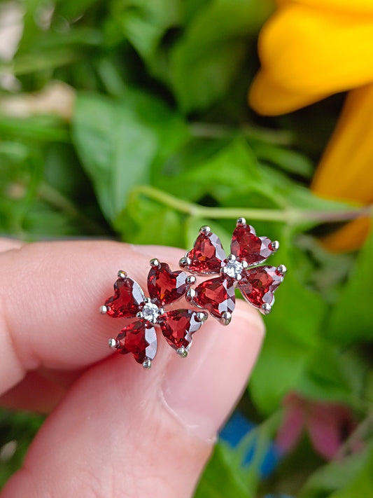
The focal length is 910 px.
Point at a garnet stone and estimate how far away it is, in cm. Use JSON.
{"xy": [180, 327], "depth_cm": 10.1}
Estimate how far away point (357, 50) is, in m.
0.110
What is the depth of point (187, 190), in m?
0.123
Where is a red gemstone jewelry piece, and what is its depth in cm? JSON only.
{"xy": [152, 313], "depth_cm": 10.2}
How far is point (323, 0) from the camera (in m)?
0.109
